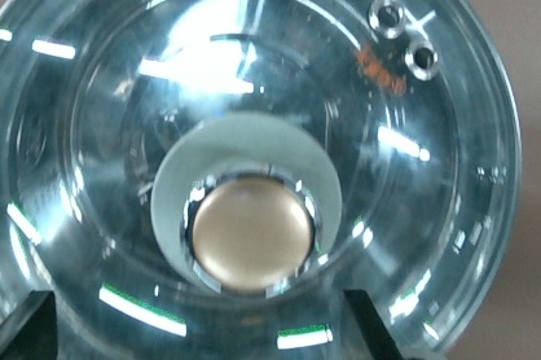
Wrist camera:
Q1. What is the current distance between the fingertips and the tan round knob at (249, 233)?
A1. 3.4 cm

